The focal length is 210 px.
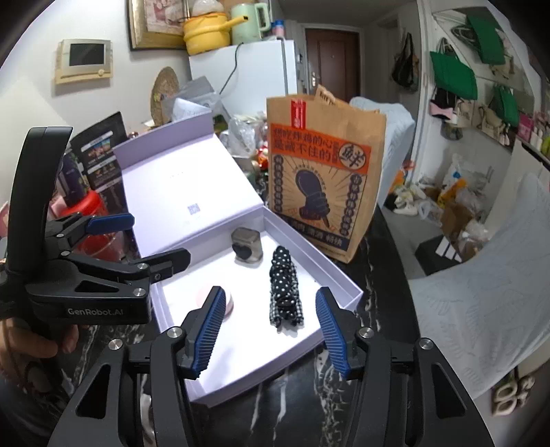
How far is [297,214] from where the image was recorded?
327 mm

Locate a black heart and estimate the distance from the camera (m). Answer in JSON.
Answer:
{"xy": [244, 249], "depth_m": 0.324}

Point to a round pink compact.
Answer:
(230, 306)

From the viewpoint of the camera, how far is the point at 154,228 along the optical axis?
0.31 m

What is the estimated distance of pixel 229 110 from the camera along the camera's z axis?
895mm

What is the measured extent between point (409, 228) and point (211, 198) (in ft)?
5.20

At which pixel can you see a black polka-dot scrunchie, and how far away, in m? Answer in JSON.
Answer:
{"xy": [285, 292], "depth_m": 0.243}

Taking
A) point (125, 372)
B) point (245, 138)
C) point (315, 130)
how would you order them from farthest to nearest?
1. point (245, 138)
2. point (315, 130)
3. point (125, 372)

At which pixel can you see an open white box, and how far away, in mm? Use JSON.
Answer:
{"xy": [344, 285], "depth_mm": 248}

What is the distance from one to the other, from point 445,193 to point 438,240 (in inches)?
25.85

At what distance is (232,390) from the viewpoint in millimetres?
174

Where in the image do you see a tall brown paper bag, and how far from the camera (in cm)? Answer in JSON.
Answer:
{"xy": [323, 193], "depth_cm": 28.0}

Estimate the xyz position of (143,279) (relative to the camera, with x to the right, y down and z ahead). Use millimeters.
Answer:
(-76, 27, 109)

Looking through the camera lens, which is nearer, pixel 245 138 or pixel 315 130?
pixel 315 130

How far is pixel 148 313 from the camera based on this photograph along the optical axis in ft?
0.31

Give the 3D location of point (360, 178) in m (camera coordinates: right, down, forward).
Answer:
(0.108, -0.068, 0.234)

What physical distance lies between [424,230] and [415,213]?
0.20m

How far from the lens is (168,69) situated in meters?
0.49

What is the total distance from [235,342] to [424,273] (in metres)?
1.33

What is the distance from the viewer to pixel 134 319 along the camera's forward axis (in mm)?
93

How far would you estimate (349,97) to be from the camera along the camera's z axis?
9.689 ft
